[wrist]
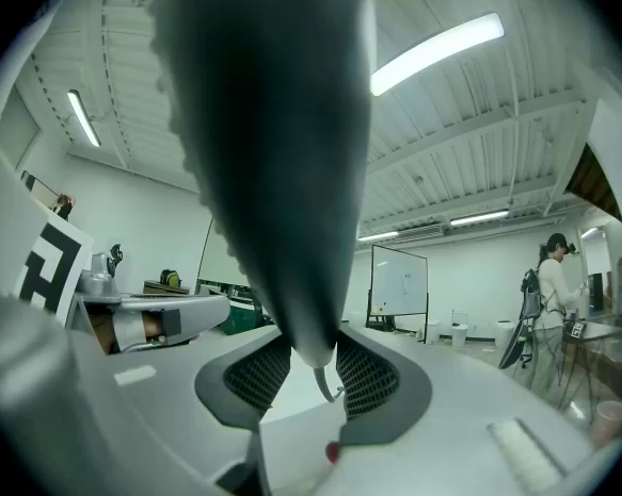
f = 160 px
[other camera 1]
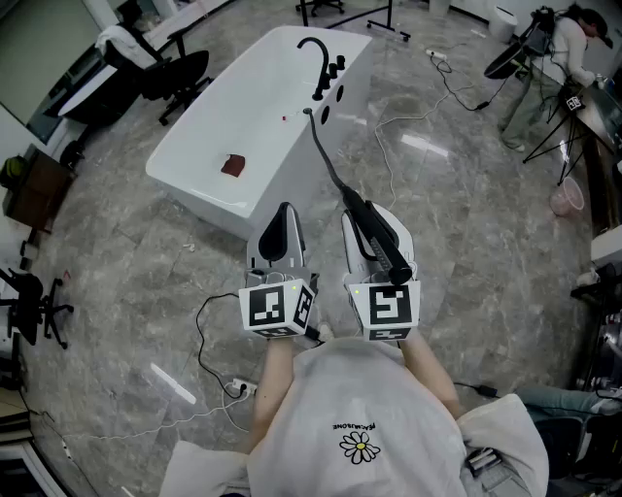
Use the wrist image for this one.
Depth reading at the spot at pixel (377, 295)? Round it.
around 6 ft
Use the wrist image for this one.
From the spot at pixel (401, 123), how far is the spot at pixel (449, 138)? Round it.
around 2 ft
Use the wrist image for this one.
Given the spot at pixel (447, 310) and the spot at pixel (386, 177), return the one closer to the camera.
the spot at pixel (386, 177)
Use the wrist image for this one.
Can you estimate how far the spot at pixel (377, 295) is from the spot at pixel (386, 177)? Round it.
around 6 ft
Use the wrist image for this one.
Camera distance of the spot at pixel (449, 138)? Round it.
around 4 ft
